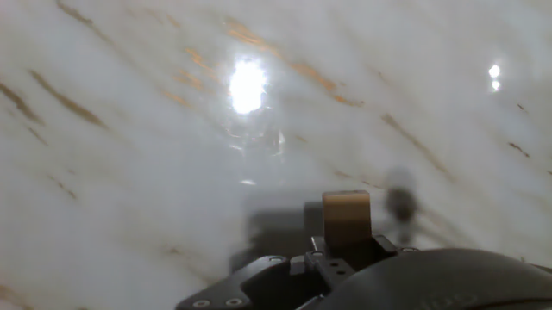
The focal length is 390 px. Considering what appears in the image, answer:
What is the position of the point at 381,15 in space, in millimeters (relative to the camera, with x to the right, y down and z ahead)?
(84, -119, 330)

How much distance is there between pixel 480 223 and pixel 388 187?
0.288 feet

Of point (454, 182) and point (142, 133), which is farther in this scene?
point (454, 182)

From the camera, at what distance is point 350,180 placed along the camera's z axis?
33.0 centimetres

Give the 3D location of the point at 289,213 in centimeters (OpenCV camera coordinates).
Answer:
(0.7, 4.8, 32.7)

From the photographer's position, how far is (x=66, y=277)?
0.314 m

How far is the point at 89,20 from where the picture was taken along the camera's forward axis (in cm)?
31.1

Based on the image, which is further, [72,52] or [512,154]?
[512,154]

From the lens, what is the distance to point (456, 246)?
33.9 cm

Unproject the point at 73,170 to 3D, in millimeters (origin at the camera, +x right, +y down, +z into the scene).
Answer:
(-166, 11, 313)

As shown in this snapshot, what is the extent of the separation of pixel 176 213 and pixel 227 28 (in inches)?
6.19

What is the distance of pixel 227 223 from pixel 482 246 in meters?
0.222

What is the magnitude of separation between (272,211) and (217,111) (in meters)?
0.095

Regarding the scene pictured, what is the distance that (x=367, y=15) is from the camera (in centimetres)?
32.9

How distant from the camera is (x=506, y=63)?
1.112ft

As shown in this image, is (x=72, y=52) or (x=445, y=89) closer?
(x=72, y=52)

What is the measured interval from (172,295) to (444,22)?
1.061ft

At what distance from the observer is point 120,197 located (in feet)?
1.036

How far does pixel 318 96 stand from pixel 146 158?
151mm

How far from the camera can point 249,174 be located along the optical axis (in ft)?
1.062

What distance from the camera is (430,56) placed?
1.094 feet
